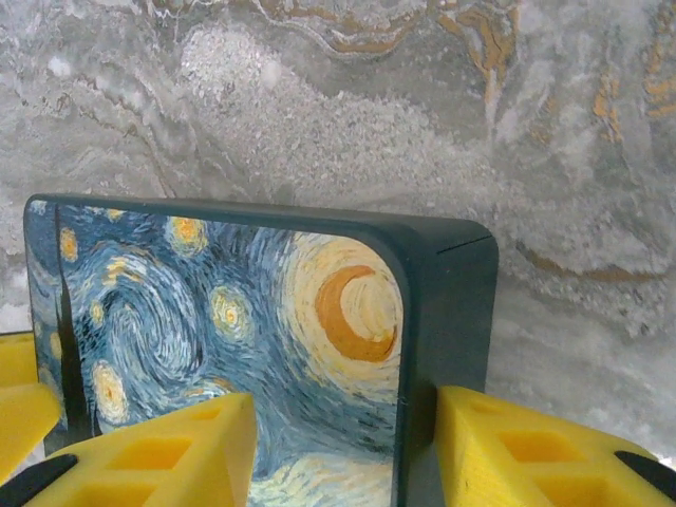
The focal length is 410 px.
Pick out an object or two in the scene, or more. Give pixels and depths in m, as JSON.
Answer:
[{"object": "box", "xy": [244, 296], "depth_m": 0.103}]

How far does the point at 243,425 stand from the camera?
8.5cm

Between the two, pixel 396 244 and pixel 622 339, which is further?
pixel 622 339

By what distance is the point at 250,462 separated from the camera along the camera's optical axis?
91 millimetres

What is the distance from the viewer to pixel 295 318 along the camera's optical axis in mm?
95

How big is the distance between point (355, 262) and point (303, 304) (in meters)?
0.017

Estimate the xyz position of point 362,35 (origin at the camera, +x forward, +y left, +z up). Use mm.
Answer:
(157, -9, 84)

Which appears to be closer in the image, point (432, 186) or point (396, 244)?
point (396, 244)

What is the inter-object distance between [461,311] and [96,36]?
0.923 ft

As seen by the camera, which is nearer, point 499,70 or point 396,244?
point 396,244

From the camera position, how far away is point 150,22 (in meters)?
0.226

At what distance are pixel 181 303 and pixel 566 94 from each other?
129 millimetres

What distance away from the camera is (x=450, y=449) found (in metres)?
0.081

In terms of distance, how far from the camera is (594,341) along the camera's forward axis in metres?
0.126

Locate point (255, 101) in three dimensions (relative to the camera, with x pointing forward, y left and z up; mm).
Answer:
(191, 39, 71)

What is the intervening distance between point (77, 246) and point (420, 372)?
4.99 inches

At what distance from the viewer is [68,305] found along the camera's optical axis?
153 millimetres

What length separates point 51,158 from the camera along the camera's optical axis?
30.9 centimetres
